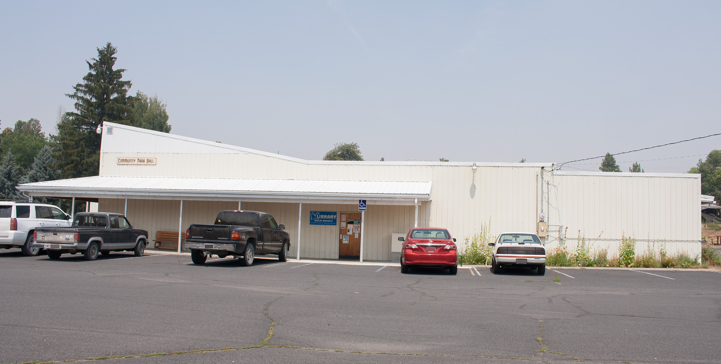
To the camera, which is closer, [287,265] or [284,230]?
[287,265]

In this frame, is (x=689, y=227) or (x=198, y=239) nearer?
(x=198, y=239)

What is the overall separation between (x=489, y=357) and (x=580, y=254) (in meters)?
15.8

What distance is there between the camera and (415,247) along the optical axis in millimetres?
15141

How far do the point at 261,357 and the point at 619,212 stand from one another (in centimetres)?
1885

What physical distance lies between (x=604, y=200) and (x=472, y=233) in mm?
5513

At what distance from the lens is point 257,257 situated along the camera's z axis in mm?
21297

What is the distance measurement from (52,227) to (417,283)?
11574 millimetres

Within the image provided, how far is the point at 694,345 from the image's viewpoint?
6.57 m

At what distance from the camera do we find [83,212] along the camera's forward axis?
55.9 ft

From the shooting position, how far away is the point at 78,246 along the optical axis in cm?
1596

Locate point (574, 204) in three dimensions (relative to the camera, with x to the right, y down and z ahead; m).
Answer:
(8.82, 0.93, 20.78)

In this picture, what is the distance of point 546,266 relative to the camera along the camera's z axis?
1945 centimetres

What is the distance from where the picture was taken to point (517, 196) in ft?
68.8

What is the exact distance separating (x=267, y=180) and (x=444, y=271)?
1021cm

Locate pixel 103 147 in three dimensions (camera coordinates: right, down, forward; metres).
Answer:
(-12.96, -1.72, 25.45)

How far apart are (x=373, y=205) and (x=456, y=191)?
11.7 feet

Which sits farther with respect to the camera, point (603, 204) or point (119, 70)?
point (119, 70)

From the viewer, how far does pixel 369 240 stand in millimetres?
21719

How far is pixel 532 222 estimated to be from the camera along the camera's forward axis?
20.9 m

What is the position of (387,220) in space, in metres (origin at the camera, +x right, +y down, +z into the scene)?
(1.16, 1.64, 21.58)

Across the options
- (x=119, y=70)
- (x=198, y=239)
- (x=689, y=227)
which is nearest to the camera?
(x=198, y=239)

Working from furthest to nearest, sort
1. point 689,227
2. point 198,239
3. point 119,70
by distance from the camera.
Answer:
1. point 119,70
2. point 689,227
3. point 198,239
